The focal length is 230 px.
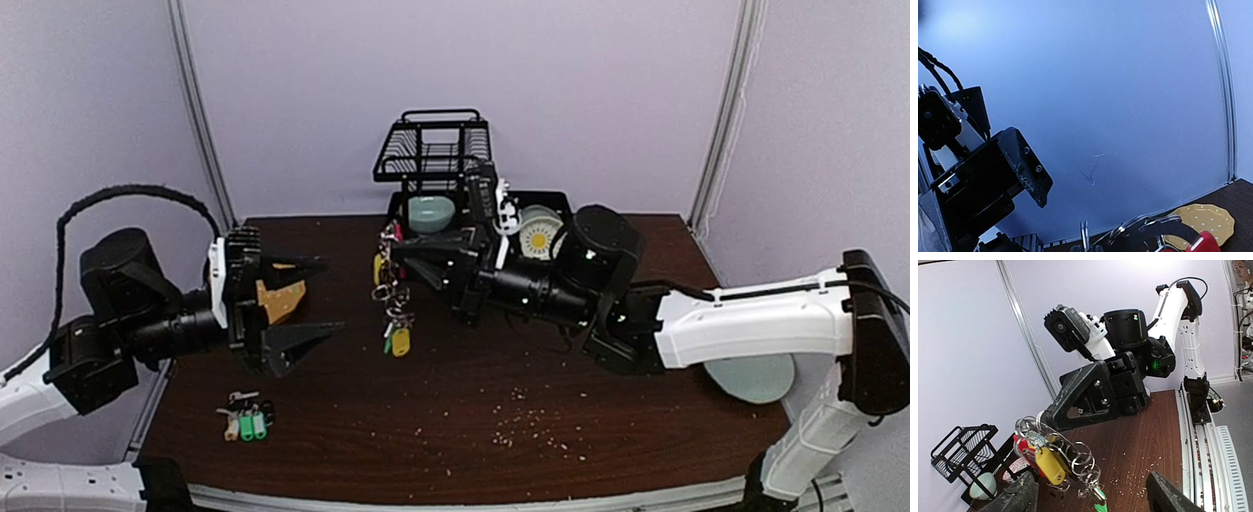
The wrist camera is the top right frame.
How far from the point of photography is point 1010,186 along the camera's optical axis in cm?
20.4

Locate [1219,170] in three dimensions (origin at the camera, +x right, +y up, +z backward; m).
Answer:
(0.485, -0.160, -0.737)

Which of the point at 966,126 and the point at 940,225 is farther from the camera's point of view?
the point at 966,126

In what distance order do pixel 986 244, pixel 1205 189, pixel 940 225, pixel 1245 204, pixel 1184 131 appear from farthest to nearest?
1. pixel 1205 189
2. pixel 1184 131
3. pixel 1245 204
4. pixel 986 244
5. pixel 940 225

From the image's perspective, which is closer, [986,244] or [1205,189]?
[986,244]

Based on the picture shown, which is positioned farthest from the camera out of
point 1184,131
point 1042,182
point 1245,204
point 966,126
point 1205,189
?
point 1205,189

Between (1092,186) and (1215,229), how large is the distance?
36.8 cm

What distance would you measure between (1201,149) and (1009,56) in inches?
25.94

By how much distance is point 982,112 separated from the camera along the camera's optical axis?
0.263 meters

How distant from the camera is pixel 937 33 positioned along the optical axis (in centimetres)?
52.8

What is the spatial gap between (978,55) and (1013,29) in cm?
11.7

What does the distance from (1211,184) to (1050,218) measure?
22.58 inches

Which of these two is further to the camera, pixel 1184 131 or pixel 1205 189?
pixel 1205 189

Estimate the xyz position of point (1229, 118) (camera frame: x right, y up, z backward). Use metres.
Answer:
(0.499, 0.029, -0.700)

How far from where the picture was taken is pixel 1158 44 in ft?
2.087

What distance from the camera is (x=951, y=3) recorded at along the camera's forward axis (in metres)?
0.519

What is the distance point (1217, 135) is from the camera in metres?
0.715

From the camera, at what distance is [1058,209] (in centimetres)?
66.2

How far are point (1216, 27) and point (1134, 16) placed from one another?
0.302 meters

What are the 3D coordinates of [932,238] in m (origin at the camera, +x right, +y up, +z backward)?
(-0.468, -0.340, -0.542)

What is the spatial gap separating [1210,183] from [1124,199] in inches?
13.25

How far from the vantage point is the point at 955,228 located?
13.5 cm

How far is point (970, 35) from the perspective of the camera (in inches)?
21.55
